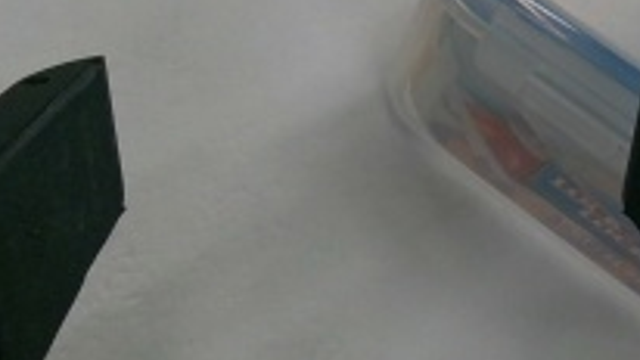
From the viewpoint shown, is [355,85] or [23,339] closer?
[23,339]

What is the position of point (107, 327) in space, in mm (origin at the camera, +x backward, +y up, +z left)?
(-143, -30, 44)

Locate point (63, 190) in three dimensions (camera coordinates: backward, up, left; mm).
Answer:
(-88, -1, 33)

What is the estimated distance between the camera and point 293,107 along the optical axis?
167 millimetres

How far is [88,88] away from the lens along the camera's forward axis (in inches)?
3.66

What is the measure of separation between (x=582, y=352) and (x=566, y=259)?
2.2 cm

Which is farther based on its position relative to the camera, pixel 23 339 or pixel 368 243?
pixel 368 243

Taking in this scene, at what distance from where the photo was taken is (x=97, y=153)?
97 mm

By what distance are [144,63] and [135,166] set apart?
0.027 meters

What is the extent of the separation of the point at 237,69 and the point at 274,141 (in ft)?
0.070

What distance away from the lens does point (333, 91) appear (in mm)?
171

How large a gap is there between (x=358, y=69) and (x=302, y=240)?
0.048m

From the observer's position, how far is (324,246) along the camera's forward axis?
15.6 centimetres

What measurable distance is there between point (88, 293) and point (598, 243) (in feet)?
0.386

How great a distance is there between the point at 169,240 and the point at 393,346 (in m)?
0.054

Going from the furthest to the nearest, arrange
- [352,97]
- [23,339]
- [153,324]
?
[352,97] > [153,324] > [23,339]

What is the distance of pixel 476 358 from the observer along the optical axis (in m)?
0.153

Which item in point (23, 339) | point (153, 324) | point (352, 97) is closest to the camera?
point (23, 339)

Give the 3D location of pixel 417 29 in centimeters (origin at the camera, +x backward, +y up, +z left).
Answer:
(-18.1, 4.1, -2.7)

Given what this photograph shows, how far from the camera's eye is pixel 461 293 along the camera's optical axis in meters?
0.158

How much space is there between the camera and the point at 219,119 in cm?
16.3

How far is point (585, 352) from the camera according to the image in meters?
0.158

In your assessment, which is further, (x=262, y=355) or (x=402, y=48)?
(x=402, y=48)
